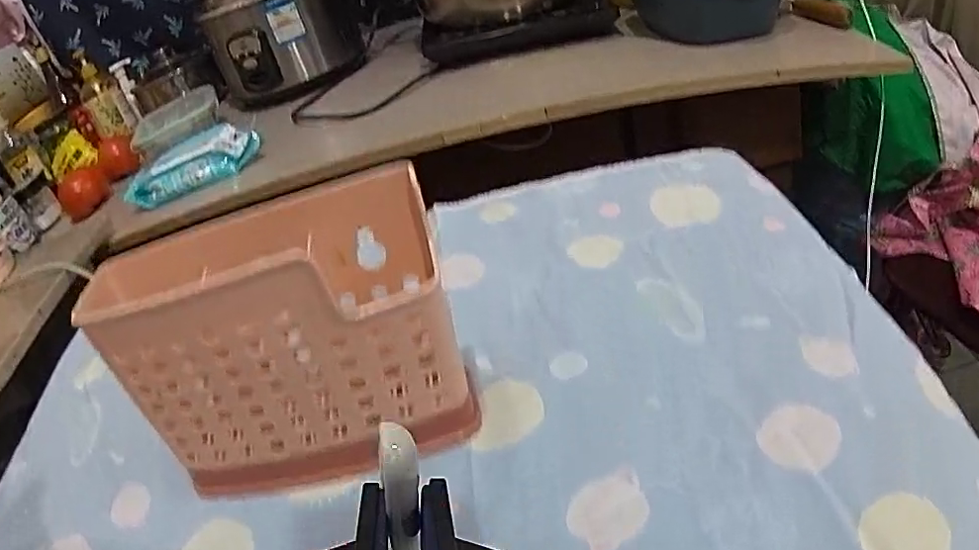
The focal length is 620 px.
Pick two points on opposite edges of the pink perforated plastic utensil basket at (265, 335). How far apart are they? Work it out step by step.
Physical size: about 15.8 cm
Opposite edges: (232, 214), (317, 481)
Apparent size = sqrt((317 - 232)^2 + (481 - 214)^2) = 280 px
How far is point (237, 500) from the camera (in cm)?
35.6
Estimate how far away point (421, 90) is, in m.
0.754
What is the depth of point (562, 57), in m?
0.713
